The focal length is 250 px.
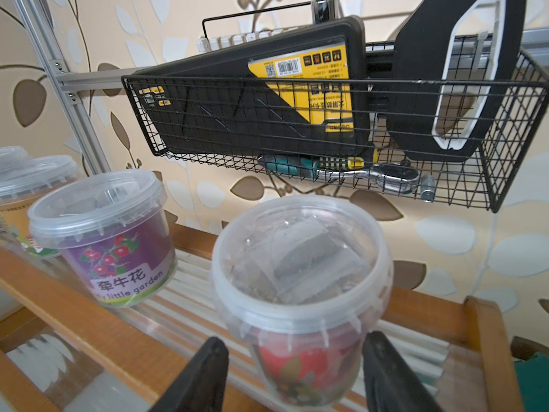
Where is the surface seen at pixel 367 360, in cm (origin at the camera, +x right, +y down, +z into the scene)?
(3.4, 5.2, 8.7)

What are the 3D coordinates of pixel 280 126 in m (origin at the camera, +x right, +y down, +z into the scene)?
(0.007, -0.065, 0.221)

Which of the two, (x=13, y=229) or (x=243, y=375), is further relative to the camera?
(x=13, y=229)

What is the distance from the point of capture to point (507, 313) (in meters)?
0.353

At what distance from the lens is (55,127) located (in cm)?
63.8

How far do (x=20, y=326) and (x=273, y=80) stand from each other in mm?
443

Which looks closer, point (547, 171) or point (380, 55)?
point (380, 55)

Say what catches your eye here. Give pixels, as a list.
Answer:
- seed container (303, 284)

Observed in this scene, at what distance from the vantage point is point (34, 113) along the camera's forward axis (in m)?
0.606

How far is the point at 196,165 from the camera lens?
0.548 m

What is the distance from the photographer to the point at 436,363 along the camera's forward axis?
0.112 m

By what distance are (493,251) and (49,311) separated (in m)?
0.477

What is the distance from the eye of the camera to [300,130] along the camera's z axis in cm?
21.5

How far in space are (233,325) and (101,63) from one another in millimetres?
667

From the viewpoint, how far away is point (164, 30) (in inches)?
17.29

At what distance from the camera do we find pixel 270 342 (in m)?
0.079

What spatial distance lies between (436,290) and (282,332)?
419 millimetres

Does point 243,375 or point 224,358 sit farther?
point 243,375
